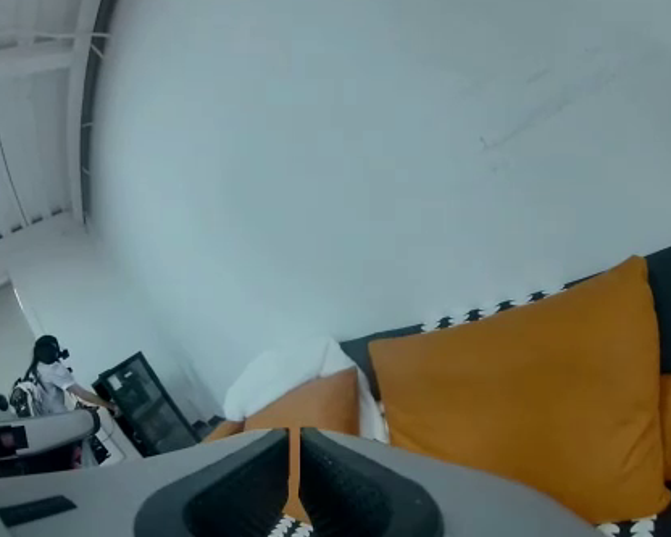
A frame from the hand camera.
distance camera the spot at pixel x=276, y=228
Answer in cm. Reply in plain English.
From the viewpoint of this photo, the spot at pixel x=276, y=228 is 72.6 centimetres away.
How far back from the lens is the spot at pixel x=497, y=342, in cm? Reply in plain English.
The distance from the camera to the spot at pixel x=497, y=342 comes out to 36.4 centimetres.
For the spot at pixel x=365, y=124 and the spot at pixel x=139, y=303, whose distance to the camera is larger? Reply in plain English.
Of the spot at pixel x=365, y=124 and the spot at pixel x=139, y=303, the one farther from the camera is the spot at pixel x=139, y=303.
How much distance separates the camera from the spot at pixel x=100, y=123, in cm? Reply in plain English.
In camera coordinates, the spot at pixel x=100, y=123 has a depth of 113.5 centimetres.
